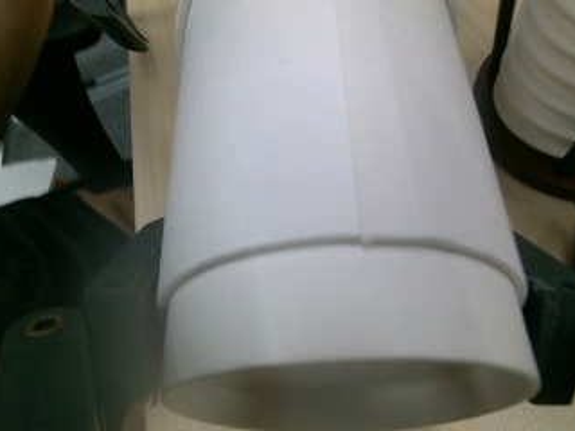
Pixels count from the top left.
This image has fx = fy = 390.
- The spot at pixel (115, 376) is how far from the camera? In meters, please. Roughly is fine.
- It's about 0.06 meters away.
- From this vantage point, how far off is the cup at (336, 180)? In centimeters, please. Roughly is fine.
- About 6 centimeters.
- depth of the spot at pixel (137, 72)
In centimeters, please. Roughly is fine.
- Somewhere near 28 centimeters.
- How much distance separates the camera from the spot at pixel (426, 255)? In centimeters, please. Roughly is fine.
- Approximately 6 centimeters.
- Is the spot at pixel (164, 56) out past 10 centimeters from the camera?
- yes
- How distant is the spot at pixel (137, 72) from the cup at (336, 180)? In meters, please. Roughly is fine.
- I'd say 0.27 meters.
